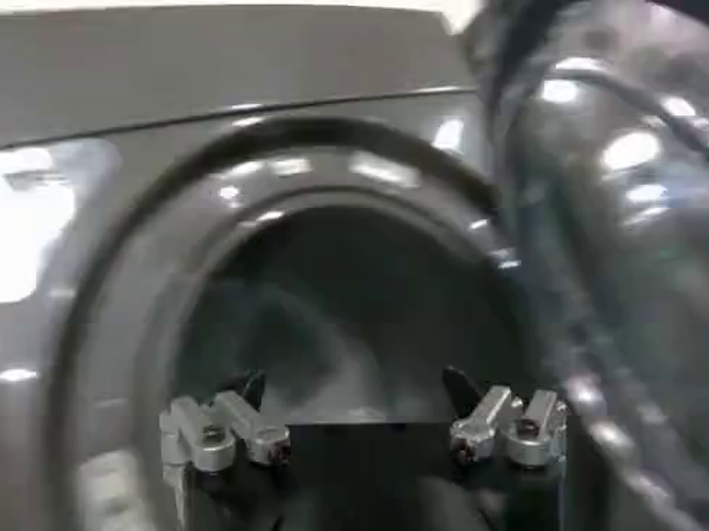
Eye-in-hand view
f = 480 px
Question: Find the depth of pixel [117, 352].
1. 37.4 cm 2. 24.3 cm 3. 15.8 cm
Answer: 1

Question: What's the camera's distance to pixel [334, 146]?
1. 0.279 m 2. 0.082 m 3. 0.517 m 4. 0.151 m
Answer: 3

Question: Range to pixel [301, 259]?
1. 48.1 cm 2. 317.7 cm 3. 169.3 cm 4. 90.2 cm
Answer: 1

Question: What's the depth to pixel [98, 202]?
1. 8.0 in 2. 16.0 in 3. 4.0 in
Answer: 2

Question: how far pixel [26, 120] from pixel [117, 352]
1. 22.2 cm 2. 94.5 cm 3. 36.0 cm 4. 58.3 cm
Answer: 1

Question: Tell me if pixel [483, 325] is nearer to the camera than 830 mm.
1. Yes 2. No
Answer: 1

